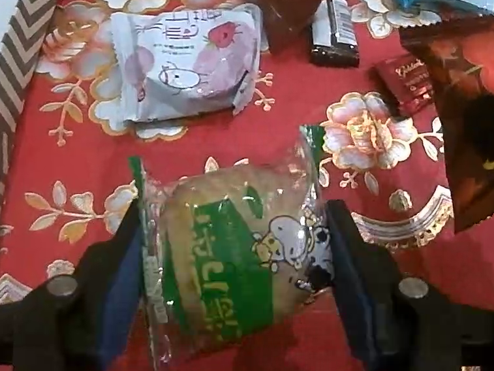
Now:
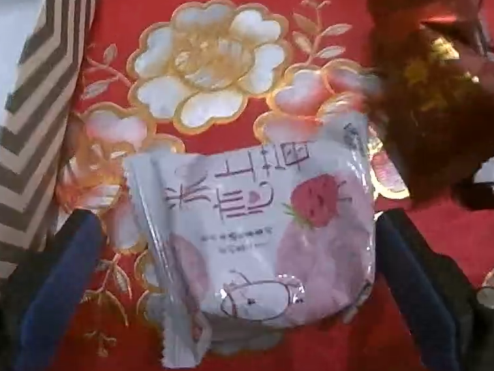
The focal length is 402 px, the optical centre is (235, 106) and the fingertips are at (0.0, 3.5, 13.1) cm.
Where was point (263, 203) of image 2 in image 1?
[192, 34]
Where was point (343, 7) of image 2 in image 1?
out of view
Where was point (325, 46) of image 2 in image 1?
out of view
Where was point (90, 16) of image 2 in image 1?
out of view
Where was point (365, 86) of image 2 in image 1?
out of view
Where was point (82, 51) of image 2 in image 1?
out of view
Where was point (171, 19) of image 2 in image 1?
out of view
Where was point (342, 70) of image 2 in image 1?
out of view
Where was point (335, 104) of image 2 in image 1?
[225, 3]
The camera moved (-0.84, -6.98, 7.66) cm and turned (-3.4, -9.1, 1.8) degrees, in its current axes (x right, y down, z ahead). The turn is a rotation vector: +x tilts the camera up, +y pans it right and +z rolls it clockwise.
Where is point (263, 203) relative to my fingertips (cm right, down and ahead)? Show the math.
In image 1: (192, 34)
Lens distortion: small
With the camera's turn undone = (192, 34) rotated by (3.4, 9.1, -1.8) degrees = (253, 10)
Disparity in y = 10 − 203 = -193 px
Pixels from centre = 10 − 106 = -96 px
Depth = (focal length × move down − pixels from centre × move ahead) ÷ disparity = (402 × (-6.98) − (-96) × 7.66) ÷ (-193) = (-2805.96 − (-735.36)) ÷ (-193) = -2070.6 ÷ (-193) = 10.7 cm
Right of the camera = (x − centre x) × depth ÷ focal length = (263 − 235) × 10.7 ÷ 402 = 0.7 cm
Down from the camera = (y − centre y) × depth ÷ focal length = (203 − 106) × 10.7 ÷ 402 = 2.6 cm
From the fingertips = (right, down, depth) − fingertips = (0.7, 2.6, 10.7) − (0.0, 3.5, 13.1) = (0.7, -0.9, -2.4) cm
Between the fingers? maybe
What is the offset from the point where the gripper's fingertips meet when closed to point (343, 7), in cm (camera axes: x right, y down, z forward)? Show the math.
In image 1: out of view, so can't triangulate
Depth by eye ≈ 15.7 cm
Right of the camera ≈ 4.4 cm
Down from the camera ≈ -4.0 cm
From the fingertips = (right, down, depth) − fingertips = (4.4, -4.0, 15.7) − (0.0, 3.5, 13.1) = (4.4, -7.5, 2.6) cm
Between the fingers? no
